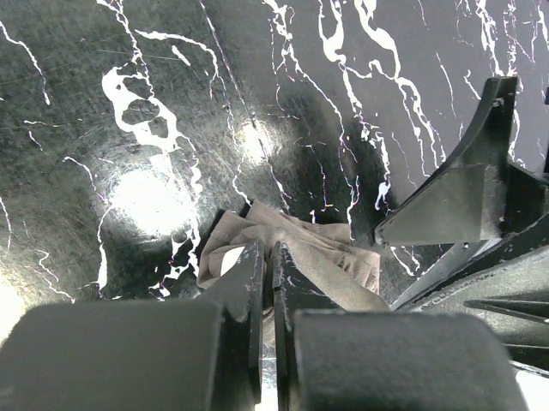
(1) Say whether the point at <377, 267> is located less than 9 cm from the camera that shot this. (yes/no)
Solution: no
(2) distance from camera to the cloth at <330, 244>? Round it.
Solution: From where the picture was taken, the cloth at <330, 244> is about 20 cm away.
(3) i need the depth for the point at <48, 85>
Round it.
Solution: Looking through the camera, the point at <48, 85> is about 14 cm away.
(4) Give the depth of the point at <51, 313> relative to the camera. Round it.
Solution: The camera is separated from the point at <51, 313> by 3 cm.
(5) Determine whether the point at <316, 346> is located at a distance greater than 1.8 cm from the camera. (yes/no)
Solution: yes
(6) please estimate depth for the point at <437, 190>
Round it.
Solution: In this image, the depth of the point at <437, 190> is roughly 21 cm.
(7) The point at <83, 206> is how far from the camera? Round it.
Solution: The camera depth at the point at <83, 206> is 14 cm.
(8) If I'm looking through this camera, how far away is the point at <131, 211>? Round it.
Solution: From the lens, the point at <131, 211> is about 15 cm away.
